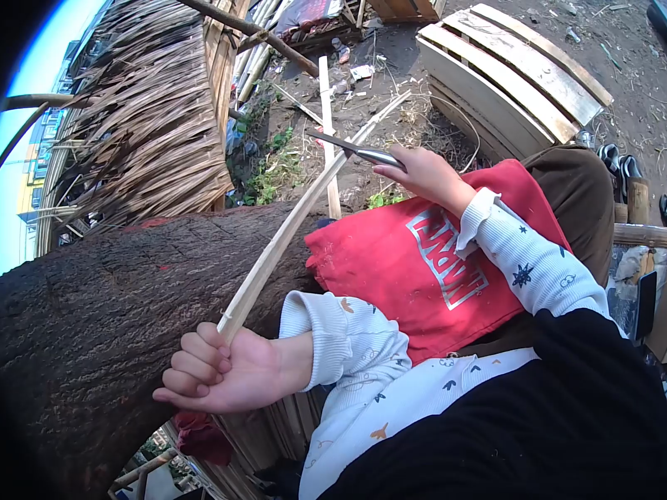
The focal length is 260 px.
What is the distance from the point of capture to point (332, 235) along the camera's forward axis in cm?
39.8

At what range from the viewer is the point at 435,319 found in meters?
0.38

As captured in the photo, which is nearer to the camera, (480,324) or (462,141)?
(480,324)

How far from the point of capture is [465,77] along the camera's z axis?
50.9 centimetres

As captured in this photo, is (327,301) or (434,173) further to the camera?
(434,173)

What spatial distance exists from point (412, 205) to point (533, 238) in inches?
8.39

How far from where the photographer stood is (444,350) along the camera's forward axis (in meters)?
0.38

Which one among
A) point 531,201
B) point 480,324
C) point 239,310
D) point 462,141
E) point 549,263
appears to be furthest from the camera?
point 462,141

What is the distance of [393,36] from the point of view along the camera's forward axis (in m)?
0.99

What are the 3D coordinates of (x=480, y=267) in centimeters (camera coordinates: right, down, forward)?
(24.0, 2.9, 37.2)

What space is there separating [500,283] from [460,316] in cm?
8.7

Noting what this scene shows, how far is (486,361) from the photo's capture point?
275 mm

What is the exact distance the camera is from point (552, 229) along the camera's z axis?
24.7cm

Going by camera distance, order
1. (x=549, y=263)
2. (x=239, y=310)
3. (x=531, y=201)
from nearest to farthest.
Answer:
1. (x=239, y=310)
2. (x=549, y=263)
3. (x=531, y=201)

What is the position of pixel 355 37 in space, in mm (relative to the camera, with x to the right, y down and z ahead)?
(77, -1267, 1134)

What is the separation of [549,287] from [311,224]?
50.1 cm

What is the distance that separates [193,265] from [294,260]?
217 millimetres

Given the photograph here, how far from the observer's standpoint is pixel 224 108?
0.78m

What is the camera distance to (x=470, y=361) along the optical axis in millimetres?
294

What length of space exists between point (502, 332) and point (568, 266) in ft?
0.55

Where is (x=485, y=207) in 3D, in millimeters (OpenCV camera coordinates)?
(200, -57, 294)

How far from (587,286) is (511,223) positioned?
5.44 inches

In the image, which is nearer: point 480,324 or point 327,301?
point 327,301
